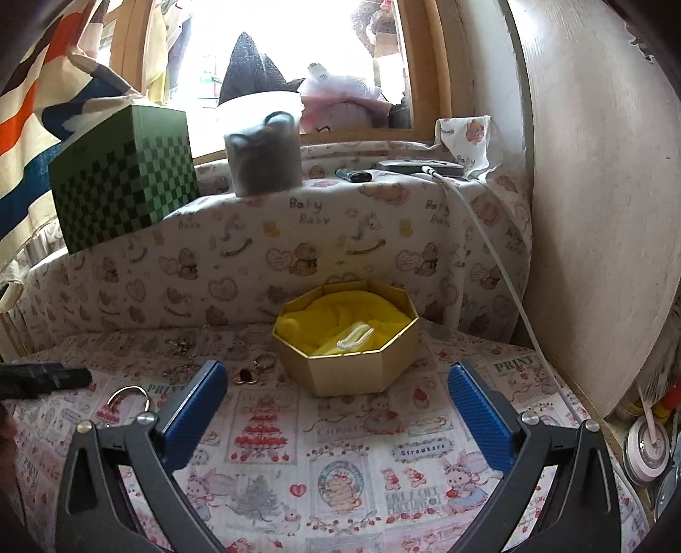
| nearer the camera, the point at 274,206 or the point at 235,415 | the point at 235,415 |
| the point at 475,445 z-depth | 13.8 centimeters |
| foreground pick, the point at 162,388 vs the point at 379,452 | the point at 379,452 |
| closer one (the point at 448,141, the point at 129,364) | the point at 129,364 |
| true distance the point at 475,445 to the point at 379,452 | 6.9 centimeters |
